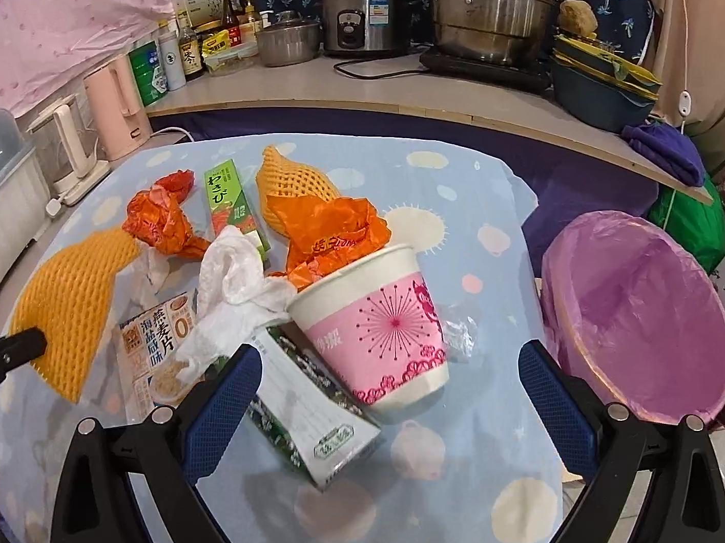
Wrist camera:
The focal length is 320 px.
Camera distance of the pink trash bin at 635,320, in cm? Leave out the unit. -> 33.7
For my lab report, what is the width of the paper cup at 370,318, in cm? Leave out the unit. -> 6.8
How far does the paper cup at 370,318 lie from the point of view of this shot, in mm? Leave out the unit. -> 167
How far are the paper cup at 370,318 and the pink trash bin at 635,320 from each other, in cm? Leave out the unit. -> 39.1
